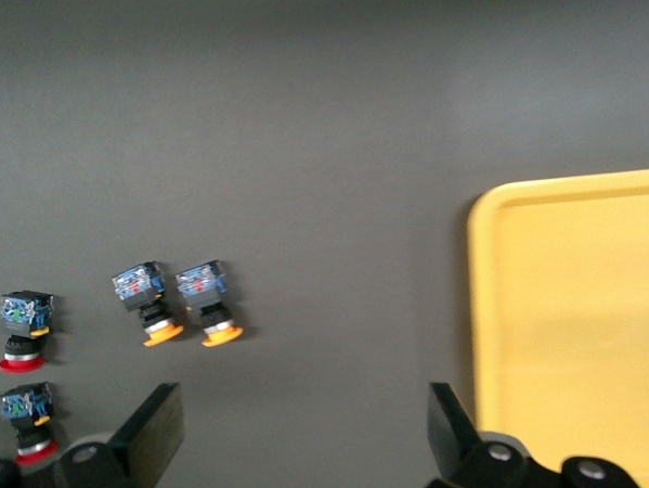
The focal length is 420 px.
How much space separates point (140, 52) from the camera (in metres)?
0.395

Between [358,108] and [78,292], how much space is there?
340mm

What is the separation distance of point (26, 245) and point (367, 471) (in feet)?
1.406

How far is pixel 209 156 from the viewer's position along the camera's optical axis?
15.95 inches

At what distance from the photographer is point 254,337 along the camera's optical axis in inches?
16.84

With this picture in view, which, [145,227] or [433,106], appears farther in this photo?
[145,227]

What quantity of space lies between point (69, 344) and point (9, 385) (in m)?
0.089

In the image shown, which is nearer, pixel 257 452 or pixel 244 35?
pixel 244 35

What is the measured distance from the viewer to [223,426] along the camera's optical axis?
444 mm

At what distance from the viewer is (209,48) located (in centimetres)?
39.0

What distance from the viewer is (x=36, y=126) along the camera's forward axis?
0.412 m

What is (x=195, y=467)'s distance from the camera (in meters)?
0.453

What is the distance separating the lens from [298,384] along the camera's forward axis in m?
0.431

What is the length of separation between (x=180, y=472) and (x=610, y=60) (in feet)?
1.935

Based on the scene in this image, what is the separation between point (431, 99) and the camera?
1.258 feet

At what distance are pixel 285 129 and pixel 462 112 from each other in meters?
0.163

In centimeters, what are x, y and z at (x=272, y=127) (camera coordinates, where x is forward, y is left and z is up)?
(39.7, 4.9, 11.0)

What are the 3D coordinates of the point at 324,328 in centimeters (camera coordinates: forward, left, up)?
(42.1, 0.0, -8.4)

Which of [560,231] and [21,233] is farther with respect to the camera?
[21,233]

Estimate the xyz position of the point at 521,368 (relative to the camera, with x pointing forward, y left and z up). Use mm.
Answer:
(410, -195, -123)

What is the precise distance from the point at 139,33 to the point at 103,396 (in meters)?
0.373
